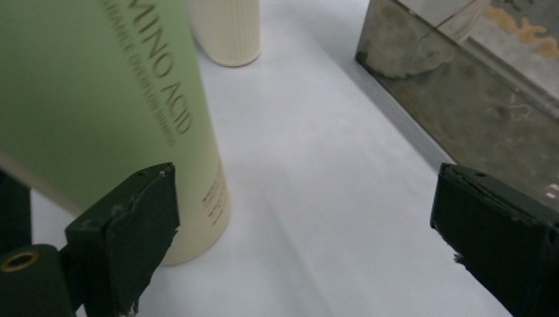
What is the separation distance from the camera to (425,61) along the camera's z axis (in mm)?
221

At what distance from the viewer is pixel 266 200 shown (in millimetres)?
210

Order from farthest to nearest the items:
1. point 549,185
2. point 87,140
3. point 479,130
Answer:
point 479,130 > point 549,185 > point 87,140

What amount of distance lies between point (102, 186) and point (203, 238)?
3.53 inches

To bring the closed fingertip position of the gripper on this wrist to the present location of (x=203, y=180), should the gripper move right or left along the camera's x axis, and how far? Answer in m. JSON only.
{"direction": "left", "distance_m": 0.045}

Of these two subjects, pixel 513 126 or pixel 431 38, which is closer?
pixel 513 126

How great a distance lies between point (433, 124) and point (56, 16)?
0.816 ft

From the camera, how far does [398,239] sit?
19.6cm

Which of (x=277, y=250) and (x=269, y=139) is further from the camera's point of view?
(x=269, y=139)

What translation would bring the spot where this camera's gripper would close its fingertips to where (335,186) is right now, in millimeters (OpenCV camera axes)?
(34, 13, 105)

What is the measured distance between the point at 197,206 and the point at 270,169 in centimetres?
8.9

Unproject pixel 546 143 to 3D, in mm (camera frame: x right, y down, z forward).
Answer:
(155, -9, 164)

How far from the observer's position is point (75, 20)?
2.47 inches

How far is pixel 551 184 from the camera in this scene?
0.170m

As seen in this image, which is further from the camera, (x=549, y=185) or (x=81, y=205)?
(x=549, y=185)

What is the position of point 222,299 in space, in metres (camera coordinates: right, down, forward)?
(-0.034, 0.085, 0.173)

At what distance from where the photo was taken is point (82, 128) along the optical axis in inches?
3.10

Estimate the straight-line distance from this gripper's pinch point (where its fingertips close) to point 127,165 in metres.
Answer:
0.061

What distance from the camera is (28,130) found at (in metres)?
0.073

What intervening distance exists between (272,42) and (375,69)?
114 mm

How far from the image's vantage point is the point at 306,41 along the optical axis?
31.7cm

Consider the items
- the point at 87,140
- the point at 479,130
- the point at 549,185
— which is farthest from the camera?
the point at 479,130

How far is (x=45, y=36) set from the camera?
0.061 metres

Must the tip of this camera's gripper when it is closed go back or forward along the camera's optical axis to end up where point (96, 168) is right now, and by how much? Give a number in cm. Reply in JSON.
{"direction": "back", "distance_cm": 2.1}

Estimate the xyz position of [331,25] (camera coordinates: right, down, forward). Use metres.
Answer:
(0.063, -0.157, 0.335)

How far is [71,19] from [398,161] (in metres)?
0.224

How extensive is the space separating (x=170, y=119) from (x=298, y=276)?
0.429ft
